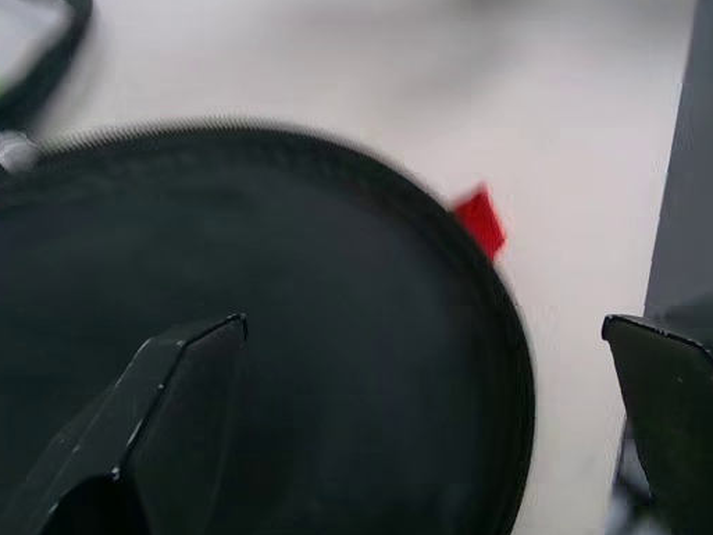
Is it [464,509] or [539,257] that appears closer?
[464,509]

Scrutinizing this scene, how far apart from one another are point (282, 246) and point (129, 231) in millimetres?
49

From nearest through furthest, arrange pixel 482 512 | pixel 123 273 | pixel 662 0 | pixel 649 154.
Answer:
pixel 482 512, pixel 123 273, pixel 649 154, pixel 662 0

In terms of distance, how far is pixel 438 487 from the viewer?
134 millimetres

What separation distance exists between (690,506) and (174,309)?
0.13 m

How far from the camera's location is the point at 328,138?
19.0cm

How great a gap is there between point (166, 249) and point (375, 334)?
72 mm

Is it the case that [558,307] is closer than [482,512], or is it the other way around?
[482,512]

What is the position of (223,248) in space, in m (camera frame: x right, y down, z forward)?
(-0.042, -0.006, 0.176)

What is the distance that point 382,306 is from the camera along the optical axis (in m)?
0.16

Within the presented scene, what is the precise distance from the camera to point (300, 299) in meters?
0.17

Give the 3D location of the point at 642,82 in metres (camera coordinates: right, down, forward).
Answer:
(0.131, -0.085, 0.244)

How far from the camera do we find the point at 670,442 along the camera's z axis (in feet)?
0.26

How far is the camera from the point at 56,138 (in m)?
0.21

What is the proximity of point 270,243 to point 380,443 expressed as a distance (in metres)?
0.07

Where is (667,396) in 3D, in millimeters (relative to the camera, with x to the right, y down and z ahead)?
(48, 20, 81)

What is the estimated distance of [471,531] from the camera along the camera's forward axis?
0.415 ft

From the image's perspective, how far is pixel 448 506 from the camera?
0.13 m

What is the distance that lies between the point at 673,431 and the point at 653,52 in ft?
0.79

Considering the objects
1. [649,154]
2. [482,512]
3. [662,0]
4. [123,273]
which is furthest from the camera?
[662,0]

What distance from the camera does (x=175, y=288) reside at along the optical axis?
165mm

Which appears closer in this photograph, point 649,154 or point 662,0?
point 649,154

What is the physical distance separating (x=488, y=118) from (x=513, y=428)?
135 mm
